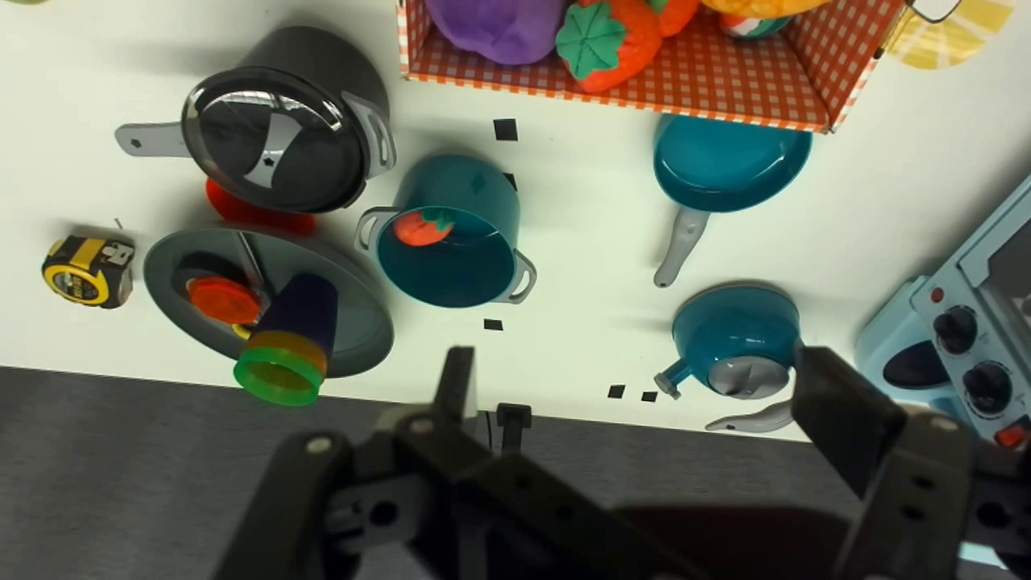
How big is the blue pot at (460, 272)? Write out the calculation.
Real size ≈ 14.1 cm
Edge pixels: (402, 183), (520, 301)
Size in pixels = sqrt((520 - 402)^2 + (301 - 183)^2) = 167 px
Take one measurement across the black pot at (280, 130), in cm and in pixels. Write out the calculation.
Real size ≈ 10.8 cm
Edge pixels: (225, 72), (312, 212)
Size in pixels = sqrt((312 - 225)^2 + (212 - 72)^2) = 165 px
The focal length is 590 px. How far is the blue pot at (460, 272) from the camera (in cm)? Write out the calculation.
Depth = focal length * real size / size in pixels = 590 * 14.1 / 167 = 49.8 cm
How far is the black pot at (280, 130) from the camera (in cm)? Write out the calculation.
Depth = focal length * real size / size in pixels = 590 * 10.8 / 165 = 38.6 cm
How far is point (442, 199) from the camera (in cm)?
44.0
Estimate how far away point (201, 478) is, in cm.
109.7
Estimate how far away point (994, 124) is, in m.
0.441
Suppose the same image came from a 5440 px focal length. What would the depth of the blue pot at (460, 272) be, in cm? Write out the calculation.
Depth = focal length * real size / size in pixels = 5440 * 14.1 / 167 = 459.3 cm
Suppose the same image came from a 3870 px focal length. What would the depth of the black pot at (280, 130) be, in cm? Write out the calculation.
Depth = focal length * real size / size in pixels = 3870 * 10.8 / 165 = 253.3 cm
